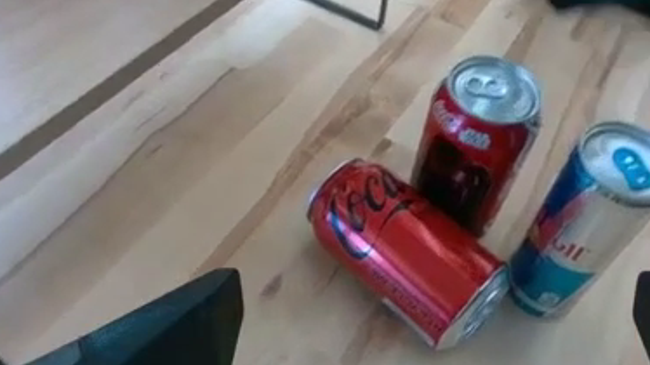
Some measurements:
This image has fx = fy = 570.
(1) Does the TCP fall short of the blue can @ (586, 219) after 300 mm along its heading? Write 1 for yes and 0 for no.
Solution: 0
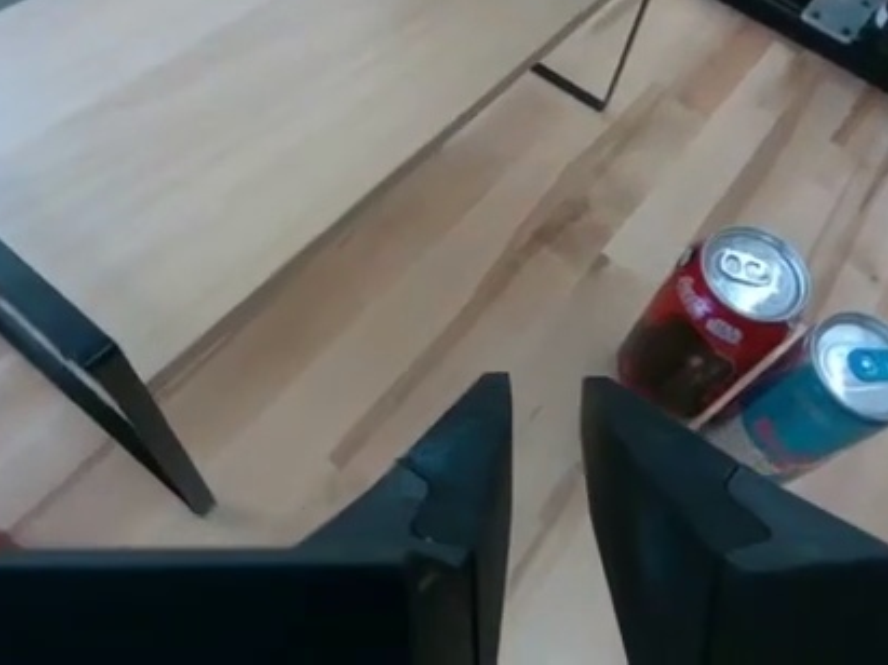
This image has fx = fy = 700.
(2) Does the TCP fall short of the blue can @ (815, 404) after 200 mm along its heading? Write 1 for yes and 0 for no.
Solution: 0
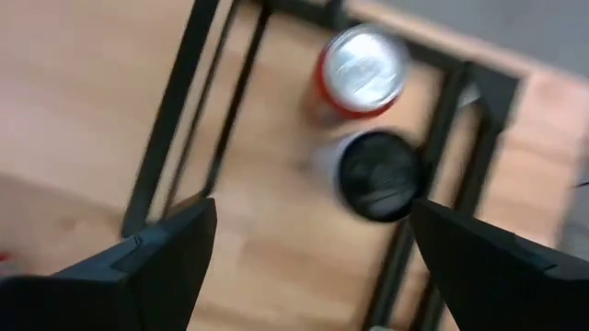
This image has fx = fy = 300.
(3) Does the TCP fall short of the red can @ (362, 68) after 65 mm along its heading? Write 1 for yes and 0 for no.
Solution: 1
